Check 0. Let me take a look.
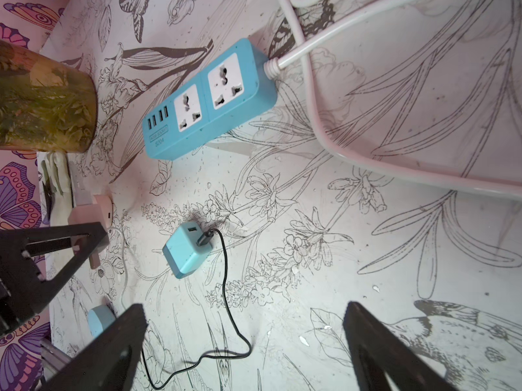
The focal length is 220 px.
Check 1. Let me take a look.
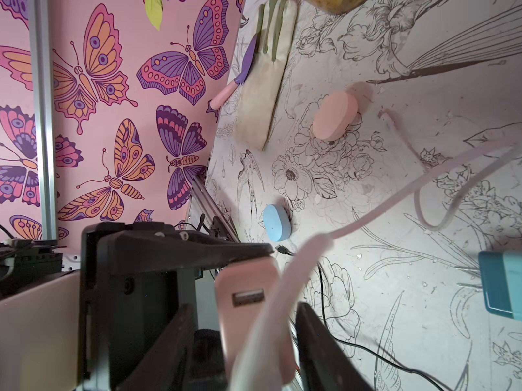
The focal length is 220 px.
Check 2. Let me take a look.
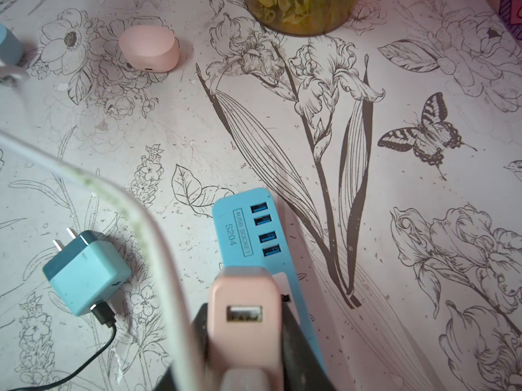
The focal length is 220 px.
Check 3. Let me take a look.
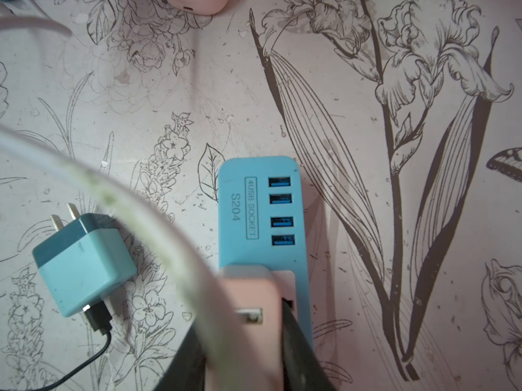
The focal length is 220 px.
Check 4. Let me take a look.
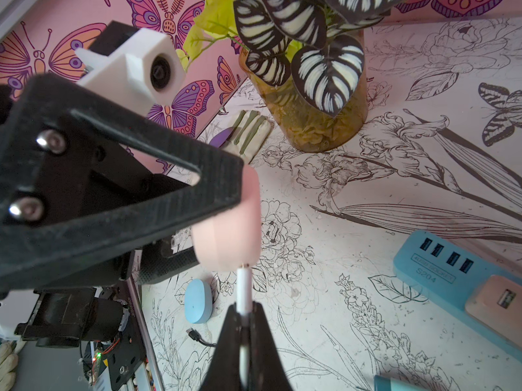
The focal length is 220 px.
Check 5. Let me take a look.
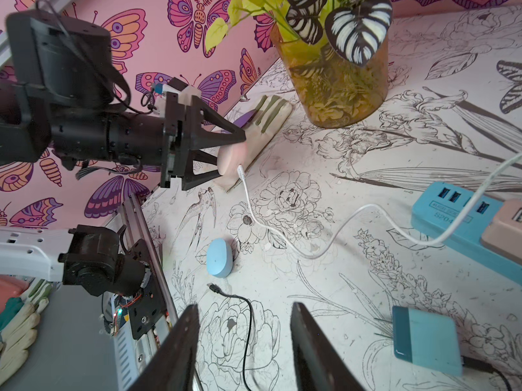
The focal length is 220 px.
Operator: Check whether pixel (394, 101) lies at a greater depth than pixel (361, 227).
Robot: yes
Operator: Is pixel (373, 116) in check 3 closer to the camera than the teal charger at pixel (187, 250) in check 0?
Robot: yes
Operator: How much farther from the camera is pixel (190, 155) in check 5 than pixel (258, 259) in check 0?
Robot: 89 millimeters
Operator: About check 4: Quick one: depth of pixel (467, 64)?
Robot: 338 millimeters
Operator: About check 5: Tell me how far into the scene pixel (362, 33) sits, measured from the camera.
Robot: 227 millimeters
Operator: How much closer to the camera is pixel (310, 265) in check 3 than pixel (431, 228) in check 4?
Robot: 113 millimeters
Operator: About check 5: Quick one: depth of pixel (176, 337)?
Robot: 73 millimeters
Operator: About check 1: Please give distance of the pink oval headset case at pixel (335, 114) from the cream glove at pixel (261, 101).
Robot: 190 millimeters
